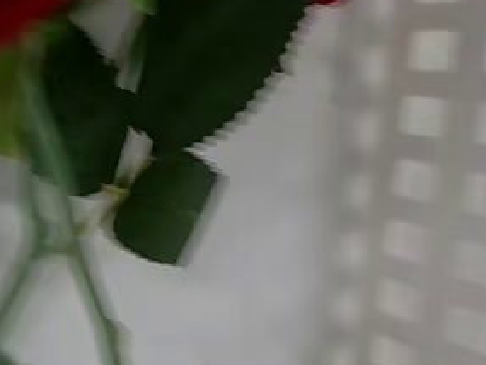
[request] Please say whether the big green leaf near (x=91, y=120) is narrow enough for gripper fingers that open to 4.2 centimeters.
[reply] yes
[request] Does the big green leaf near (x=91, y=120) need to be pushed right or left to be horizontally centred in the photo?
[reply] right
